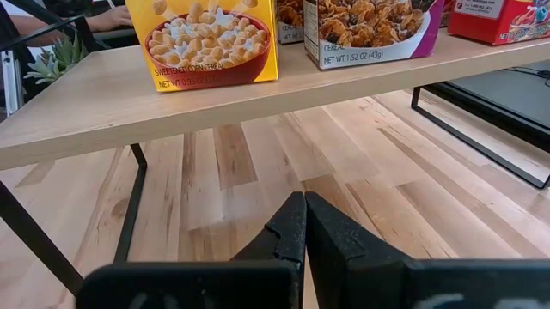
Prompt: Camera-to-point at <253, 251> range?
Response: The point at <253, 251> sits 0.061 m from the camera.

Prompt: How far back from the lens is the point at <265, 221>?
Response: Relative to the camera, the point at <265, 221> sits at a depth of 0.269 m.

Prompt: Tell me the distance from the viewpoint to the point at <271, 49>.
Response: The estimated depth of the point at <271, 49> from the camera is 0.151 m.

